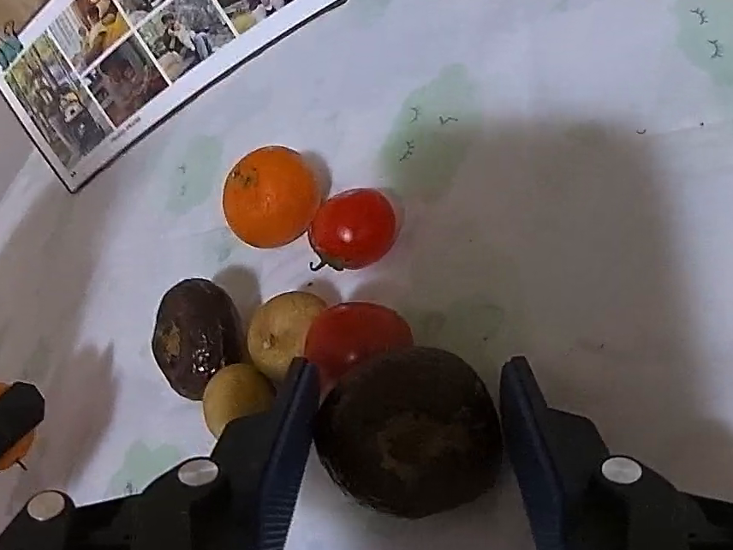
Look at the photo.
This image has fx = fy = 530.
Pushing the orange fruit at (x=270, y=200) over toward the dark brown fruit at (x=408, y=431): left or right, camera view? right
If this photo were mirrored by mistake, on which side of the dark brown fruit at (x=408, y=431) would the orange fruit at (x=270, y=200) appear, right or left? right
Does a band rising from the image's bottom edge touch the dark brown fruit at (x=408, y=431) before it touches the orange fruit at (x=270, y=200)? yes
